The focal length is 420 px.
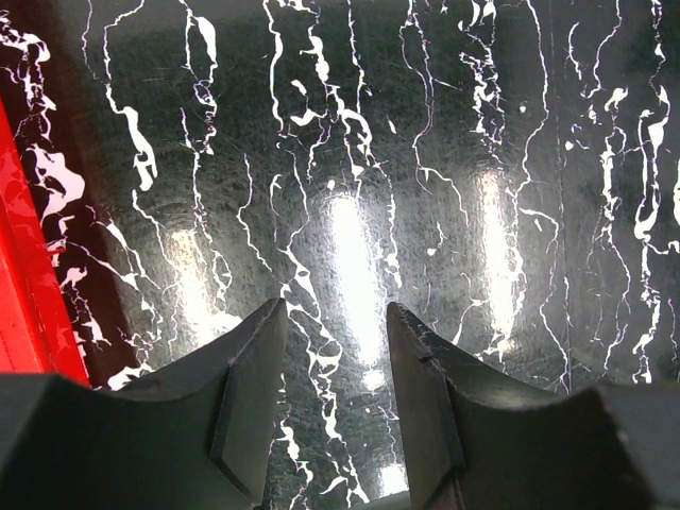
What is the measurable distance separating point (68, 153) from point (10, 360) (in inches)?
5.12

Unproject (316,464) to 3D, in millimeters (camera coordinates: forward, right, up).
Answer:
(323, -20, -162)

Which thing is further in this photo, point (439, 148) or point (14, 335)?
point (439, 148)

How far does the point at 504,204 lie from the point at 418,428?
0.842 feet

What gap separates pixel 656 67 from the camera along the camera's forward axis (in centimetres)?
32.2

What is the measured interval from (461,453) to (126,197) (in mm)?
267

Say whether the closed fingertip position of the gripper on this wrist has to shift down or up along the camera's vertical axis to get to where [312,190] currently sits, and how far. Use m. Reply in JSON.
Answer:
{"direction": "up", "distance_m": 0.067}

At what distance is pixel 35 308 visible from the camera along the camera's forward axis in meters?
0.20

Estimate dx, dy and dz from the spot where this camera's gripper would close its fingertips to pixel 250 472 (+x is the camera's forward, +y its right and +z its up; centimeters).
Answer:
(-5.1, -2.0, -3.2)

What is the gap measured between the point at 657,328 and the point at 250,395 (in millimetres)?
403

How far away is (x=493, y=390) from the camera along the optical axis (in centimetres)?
7.2

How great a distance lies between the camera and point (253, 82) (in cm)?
27.0

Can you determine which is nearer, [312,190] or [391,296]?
[312,190]

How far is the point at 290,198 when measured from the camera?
0.29 meters

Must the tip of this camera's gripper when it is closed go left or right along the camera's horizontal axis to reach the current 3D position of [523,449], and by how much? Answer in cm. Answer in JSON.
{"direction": "right", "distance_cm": 2.4}

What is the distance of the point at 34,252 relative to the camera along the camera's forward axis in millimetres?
239

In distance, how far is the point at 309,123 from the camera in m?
0.28

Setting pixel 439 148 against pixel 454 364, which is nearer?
pixel 454 364

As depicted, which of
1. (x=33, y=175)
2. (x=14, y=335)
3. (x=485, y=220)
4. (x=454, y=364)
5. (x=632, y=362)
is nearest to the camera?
(x=454, y=364)

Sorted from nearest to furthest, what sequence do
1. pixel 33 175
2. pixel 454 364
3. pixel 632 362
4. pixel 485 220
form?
pixel 454 364 < pixel 33 175 < pixel 485 220 < pixel 632 362

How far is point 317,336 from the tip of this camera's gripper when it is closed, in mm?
162

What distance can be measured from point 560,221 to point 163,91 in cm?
30.5

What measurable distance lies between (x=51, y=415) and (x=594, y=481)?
49 mm

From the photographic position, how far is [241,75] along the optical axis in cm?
26.8

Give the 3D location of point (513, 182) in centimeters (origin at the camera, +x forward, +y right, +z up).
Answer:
(31.5, 13.1, 5.9)

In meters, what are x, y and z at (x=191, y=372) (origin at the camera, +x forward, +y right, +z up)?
(0.082, -0.030, -0.022)

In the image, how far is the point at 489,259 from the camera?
322mm
